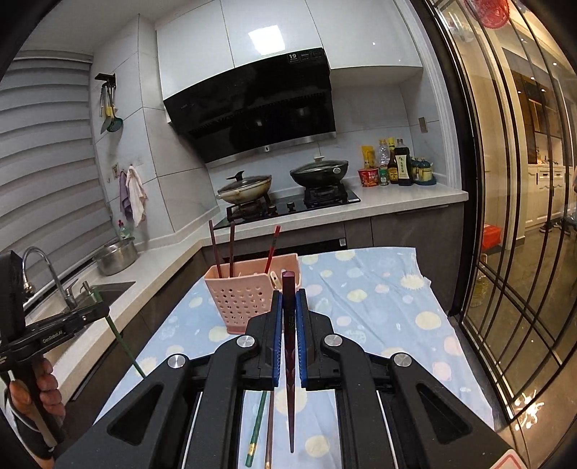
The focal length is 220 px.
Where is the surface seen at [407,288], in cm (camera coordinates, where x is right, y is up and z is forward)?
(27.3, -10.6, 46.2)

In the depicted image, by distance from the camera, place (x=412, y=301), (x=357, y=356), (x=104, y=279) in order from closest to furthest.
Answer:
(x=357, y=356)
(x=412, y=301)
(x=104, y=279)

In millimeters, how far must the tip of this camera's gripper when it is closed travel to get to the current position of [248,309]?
317

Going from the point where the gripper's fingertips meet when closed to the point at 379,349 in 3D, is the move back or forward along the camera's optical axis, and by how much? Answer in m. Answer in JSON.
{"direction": "forward", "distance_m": 0.204}

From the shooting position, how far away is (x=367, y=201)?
3.167 ft

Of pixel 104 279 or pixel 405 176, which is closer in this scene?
pixel 104 279

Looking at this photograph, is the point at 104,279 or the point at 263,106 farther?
the point at 263,106

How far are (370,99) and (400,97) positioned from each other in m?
0.229

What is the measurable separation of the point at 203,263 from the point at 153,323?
0.444 meters

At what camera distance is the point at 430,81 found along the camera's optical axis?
29.26 inches

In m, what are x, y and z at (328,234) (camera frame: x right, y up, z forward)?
(0.166, 0.034, 0.958)

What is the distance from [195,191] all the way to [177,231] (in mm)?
337

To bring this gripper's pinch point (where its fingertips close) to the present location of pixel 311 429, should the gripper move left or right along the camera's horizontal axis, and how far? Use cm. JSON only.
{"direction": "right", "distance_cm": 2.9}

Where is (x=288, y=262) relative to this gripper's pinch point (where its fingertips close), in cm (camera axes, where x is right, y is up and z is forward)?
(-0.4, -0.3, 31.1)

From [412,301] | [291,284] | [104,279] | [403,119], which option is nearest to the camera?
[291,284]

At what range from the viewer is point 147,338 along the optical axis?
1.918 feet

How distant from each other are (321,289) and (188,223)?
3.038ft

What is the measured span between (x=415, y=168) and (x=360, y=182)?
0.390 metres

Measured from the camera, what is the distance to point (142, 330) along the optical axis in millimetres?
574

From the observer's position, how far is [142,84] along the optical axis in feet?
2.460

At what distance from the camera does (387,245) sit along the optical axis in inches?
37.42

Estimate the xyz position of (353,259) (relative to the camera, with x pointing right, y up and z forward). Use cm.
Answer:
(18.7, -4.9, 63.6)

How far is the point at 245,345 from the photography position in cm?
7.1

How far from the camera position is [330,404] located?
0.856 ft

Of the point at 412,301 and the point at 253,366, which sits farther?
the point at 412,301

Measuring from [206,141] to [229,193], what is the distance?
456 millimetres

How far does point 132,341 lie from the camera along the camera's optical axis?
51.7 cm
